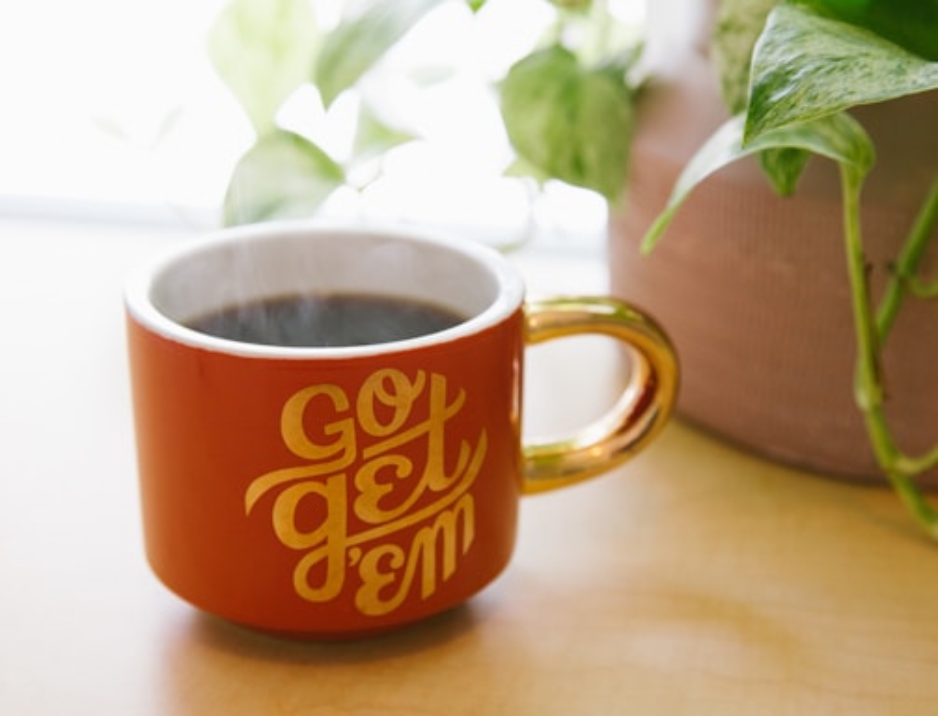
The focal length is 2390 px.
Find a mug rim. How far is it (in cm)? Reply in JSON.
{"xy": [336, 228], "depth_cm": 57.3}
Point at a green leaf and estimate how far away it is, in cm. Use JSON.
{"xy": [799, 137], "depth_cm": 52.0}
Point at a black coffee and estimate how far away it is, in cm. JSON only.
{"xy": [327, 321], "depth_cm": 56.7}
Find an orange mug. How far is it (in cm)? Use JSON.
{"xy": [353, 426], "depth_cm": 51.3}
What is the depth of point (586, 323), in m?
0.56
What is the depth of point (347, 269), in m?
0.57
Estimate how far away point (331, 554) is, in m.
0.53
